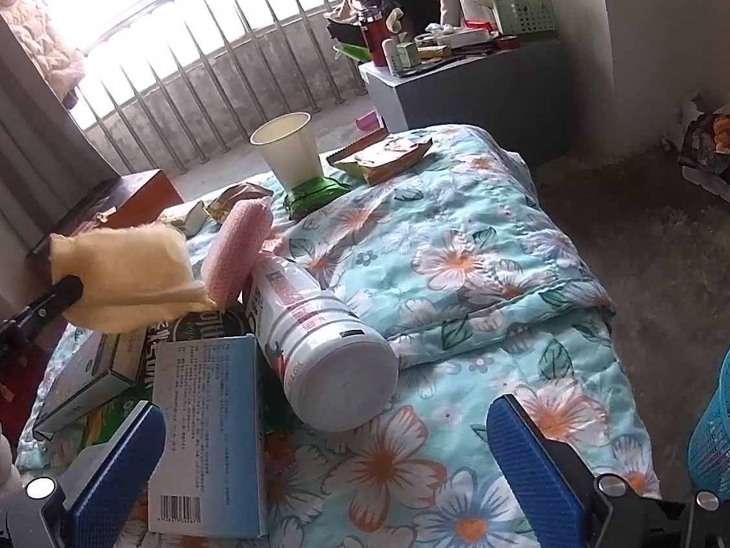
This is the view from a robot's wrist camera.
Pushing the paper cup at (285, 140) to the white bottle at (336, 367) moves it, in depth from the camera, closer
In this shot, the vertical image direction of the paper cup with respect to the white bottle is up.
